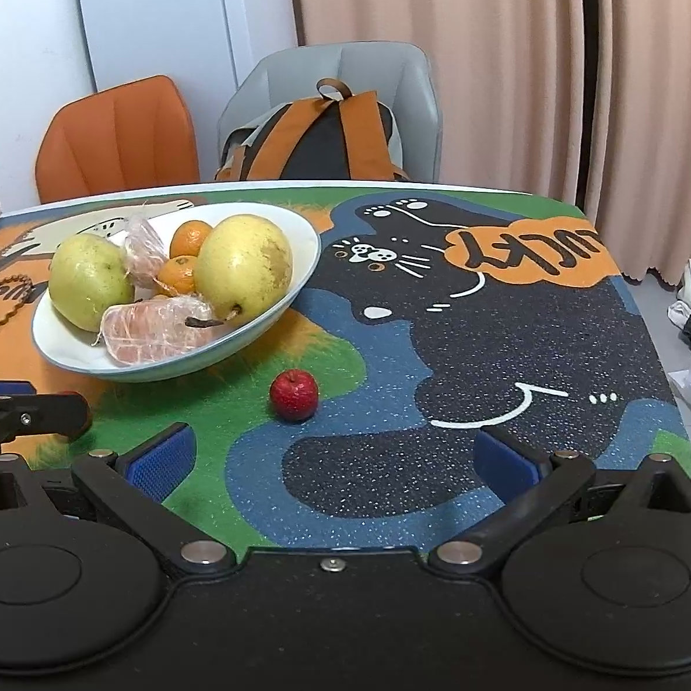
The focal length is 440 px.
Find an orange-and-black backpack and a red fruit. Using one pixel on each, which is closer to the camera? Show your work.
Orange-and-black backpack: pixel (347, 136), depth: about 69.5 cm
Red fruit: pixel (292, 394), depth: about 20.6 cm
Depths: 20.6 < 69.5
Answer: red fruit
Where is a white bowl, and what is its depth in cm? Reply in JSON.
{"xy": [62, 344], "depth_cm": 24.4}
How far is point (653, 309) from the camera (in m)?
1.358
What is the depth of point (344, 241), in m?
0.366
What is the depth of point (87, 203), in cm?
57.5
